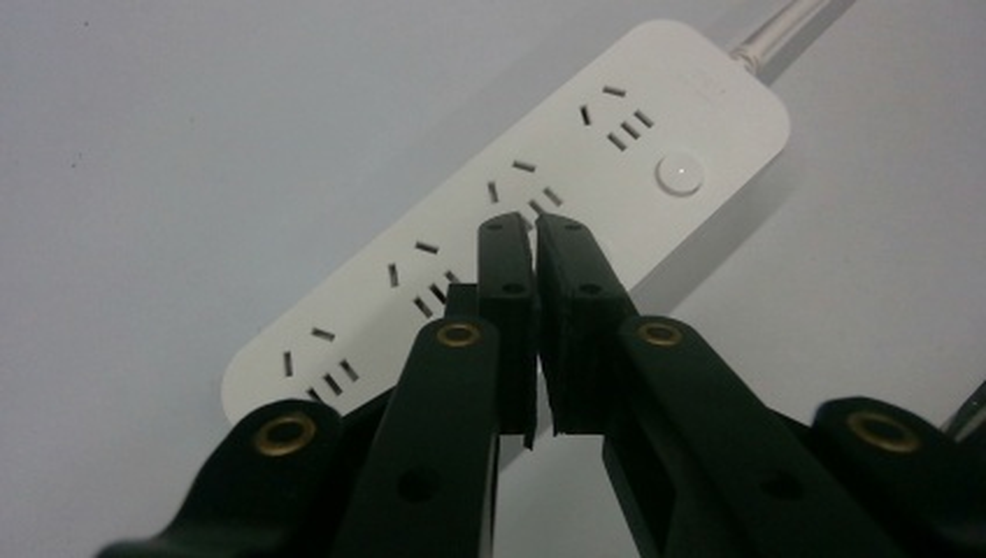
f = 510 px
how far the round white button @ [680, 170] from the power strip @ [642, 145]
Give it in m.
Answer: 0.015 m
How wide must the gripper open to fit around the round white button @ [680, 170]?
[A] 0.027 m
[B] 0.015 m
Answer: [B]
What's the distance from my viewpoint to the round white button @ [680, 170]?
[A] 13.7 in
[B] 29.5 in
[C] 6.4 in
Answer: [C]
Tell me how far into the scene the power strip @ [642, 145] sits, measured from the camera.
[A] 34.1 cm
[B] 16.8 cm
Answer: [B]
